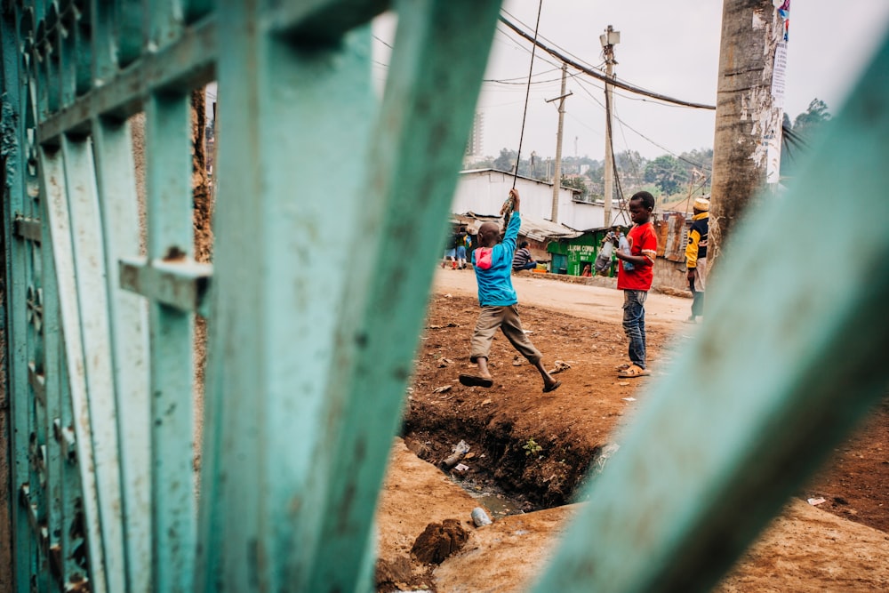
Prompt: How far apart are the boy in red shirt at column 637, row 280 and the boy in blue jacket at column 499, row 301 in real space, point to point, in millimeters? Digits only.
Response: 920

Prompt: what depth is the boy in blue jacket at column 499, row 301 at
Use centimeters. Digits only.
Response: 496.4

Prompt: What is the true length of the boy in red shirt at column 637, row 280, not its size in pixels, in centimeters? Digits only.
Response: 120.1

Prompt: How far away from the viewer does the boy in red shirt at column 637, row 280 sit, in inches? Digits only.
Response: 186.7

